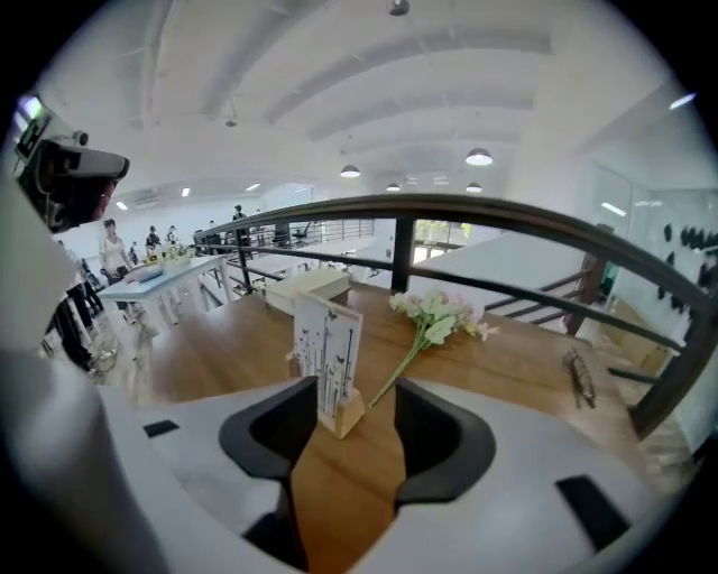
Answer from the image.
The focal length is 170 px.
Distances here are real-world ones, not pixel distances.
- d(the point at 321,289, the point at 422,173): 629.7 cm.
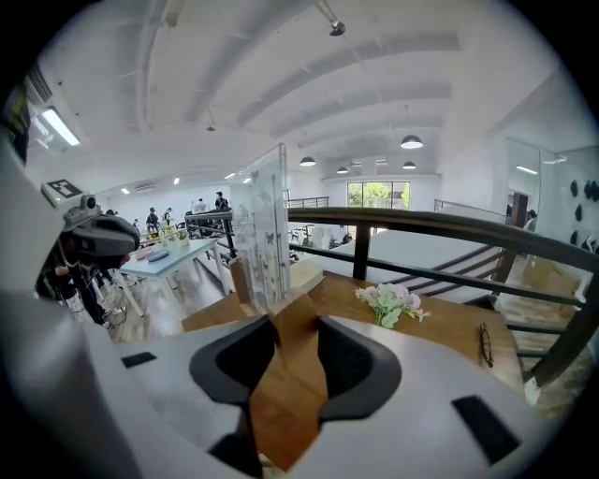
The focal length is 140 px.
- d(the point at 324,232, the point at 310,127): 541.0 cm.
